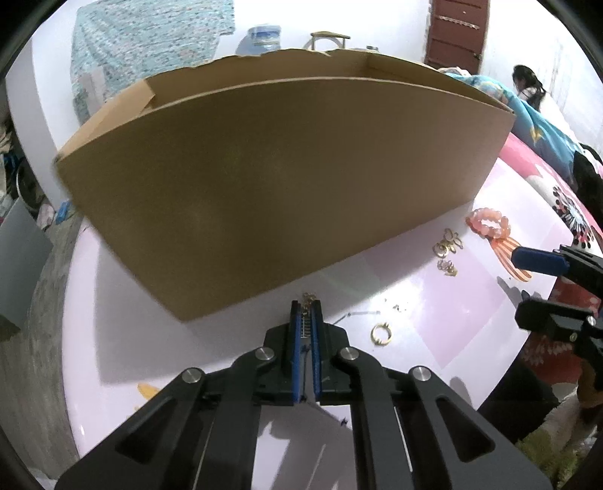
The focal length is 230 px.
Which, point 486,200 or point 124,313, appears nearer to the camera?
point 124,313

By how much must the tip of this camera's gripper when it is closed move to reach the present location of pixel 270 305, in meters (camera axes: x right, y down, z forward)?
(-0.018, -0.005, 0.003)

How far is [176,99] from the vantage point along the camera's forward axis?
17.8cm

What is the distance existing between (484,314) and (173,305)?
199 mm

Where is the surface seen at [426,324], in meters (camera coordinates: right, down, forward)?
(0.077, 0.043, 0.124)

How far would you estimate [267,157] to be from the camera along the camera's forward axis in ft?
0.223

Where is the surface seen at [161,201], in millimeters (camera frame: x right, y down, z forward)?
(-44, -17, 62)

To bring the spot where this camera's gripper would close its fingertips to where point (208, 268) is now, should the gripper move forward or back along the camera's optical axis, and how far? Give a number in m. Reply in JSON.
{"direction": "back", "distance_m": 0.034}

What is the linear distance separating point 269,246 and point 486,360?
15.5 centimetres

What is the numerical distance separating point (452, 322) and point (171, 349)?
0.581 feet

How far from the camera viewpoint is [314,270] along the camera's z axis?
145mm

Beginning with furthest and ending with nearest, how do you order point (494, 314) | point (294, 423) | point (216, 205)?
point (494, 314) → point (294, 423) → point (216, 205)

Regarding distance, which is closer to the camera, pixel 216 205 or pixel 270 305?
pixel 216 205

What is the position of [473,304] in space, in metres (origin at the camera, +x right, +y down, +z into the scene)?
(0.123, 0.036, 0.129)

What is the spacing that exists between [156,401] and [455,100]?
0.166 meters

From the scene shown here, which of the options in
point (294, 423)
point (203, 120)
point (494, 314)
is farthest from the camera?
point (494, 314)

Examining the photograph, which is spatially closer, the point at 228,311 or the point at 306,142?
the point at 306,142

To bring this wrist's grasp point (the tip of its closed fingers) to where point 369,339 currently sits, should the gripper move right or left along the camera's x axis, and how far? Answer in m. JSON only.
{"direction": "right", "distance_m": 0.039}

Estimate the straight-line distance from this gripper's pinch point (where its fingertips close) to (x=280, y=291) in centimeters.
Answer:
1.9

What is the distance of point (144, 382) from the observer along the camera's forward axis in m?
0.100

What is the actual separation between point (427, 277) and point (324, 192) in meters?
0.101

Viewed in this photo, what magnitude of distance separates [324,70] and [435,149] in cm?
22.2

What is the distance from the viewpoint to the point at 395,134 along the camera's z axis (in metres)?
0.081

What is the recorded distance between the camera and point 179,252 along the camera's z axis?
3.21 inches

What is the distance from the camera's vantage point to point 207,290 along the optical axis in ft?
0.358

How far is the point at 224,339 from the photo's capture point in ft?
0.397

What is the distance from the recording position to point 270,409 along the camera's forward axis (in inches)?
3.92
